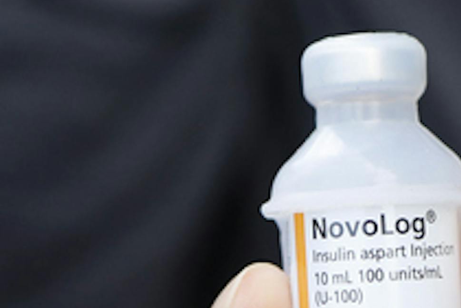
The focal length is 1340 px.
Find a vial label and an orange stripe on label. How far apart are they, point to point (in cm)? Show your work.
Vial label: pixel (377, 286), depth ≈ 16.4 cm
Orange stripe on label: pixel (302, 291), depth ≈ 17.0 cm
Difference across the image ≈ 0.9 cm
Depth difference = 17.0 − 16.4 = 0.6 cm
Total distance = √(difference across the image² + depth difference²) = √(0.9² + 0.6²) = 1.1 cm
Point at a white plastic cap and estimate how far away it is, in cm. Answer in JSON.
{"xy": [363, 67], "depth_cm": 16.7}
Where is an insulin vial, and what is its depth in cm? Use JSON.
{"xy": [373, 257], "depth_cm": 16.5}
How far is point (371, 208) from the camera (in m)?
0.166
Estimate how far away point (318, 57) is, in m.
0.170
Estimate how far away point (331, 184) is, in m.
0.167
